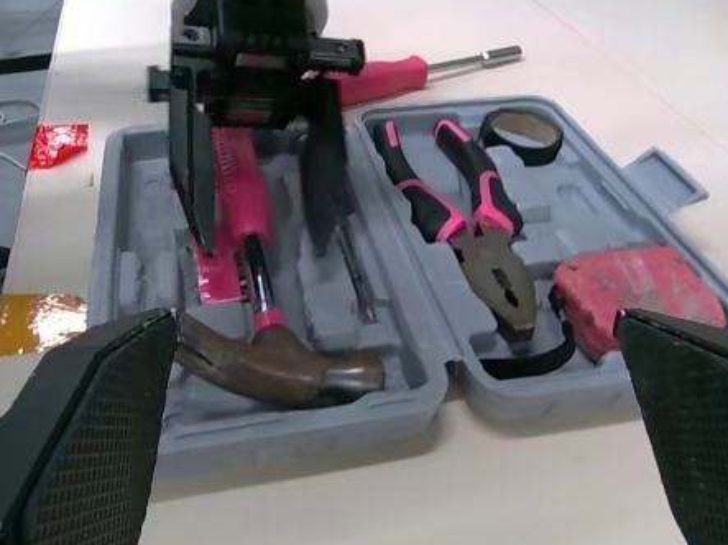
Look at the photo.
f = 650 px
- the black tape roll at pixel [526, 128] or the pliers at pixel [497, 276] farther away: the black tape roll
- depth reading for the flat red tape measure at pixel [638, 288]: 257 millimetres
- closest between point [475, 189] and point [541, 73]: point [475, 189]
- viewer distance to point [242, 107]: 259 millimetres
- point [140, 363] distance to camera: 84 millimetres
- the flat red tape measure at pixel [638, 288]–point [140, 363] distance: 223 millimetres
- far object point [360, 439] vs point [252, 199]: point [252, 199]
